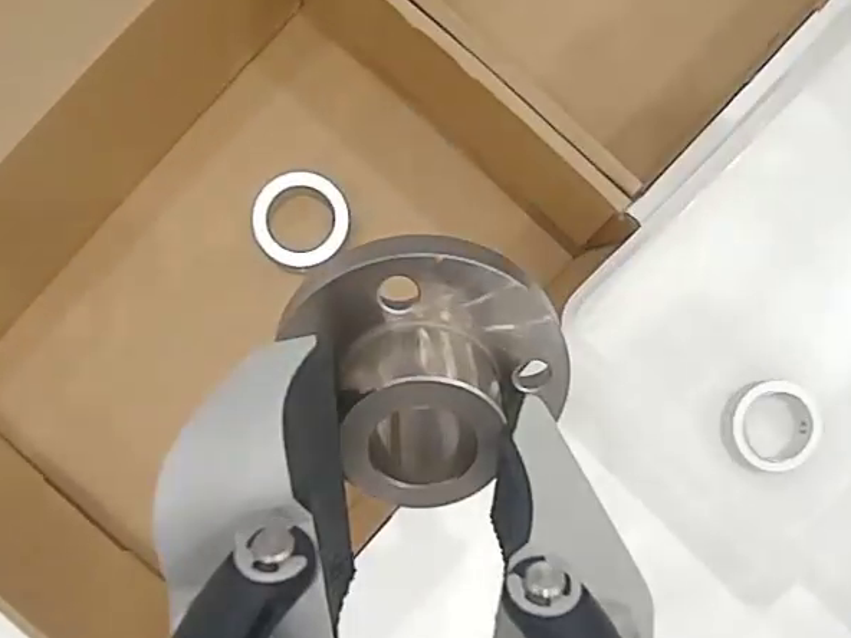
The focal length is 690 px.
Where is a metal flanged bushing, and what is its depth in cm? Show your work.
Location: (437, 328)
Edges: (339, 406), (552, 304)
Size in the image = √((552 - 339)² + (406 - 304)²) = 236 px
True size ≈ 4.4 cm
Depth = focal length × true size / size in the image = 690 × 4.4 / 236 = 12.9 cm
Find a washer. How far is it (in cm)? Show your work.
Location: (769, 423)
Edges: (726, 442), (818, 412)
Size in the image = √((818 - 726)² + (442 - 412)²) = 97 px
True size ≈ 5.4 cm
Depth = focal length × true size / size in the image = 690 × 5.4 / 97 = 38.4 cm
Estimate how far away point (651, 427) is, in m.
0.372
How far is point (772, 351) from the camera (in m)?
0.374
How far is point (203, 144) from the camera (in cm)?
36.9
